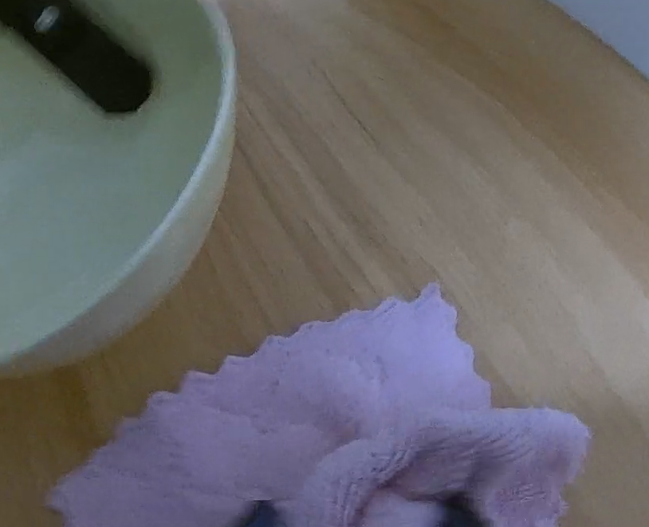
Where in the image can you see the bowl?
(8,209)

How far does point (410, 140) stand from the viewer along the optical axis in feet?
0.725

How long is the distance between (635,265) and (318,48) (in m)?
0.166

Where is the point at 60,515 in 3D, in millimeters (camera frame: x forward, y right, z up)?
(134, -69, -62)

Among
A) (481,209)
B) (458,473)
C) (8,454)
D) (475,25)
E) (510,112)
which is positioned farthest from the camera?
(475,25)

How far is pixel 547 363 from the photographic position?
16.2 cm

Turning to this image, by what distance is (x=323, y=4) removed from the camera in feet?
0.963

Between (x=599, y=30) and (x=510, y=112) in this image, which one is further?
(x=599, y=30)

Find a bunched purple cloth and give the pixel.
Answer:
(336, 416)

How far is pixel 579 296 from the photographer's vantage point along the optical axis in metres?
0.177

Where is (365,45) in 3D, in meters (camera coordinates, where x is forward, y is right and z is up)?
(0.265, 0.018, 0.102)

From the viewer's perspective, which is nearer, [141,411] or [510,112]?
[141,411]

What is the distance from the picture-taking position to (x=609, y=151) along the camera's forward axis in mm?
223

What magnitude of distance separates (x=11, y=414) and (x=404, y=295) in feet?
0.397

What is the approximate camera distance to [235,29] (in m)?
0.277

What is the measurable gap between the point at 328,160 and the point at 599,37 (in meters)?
0.186

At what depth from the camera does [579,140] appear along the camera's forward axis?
226 millimetres

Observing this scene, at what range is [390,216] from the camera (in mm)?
197

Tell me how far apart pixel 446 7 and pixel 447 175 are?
13.7 centimetres
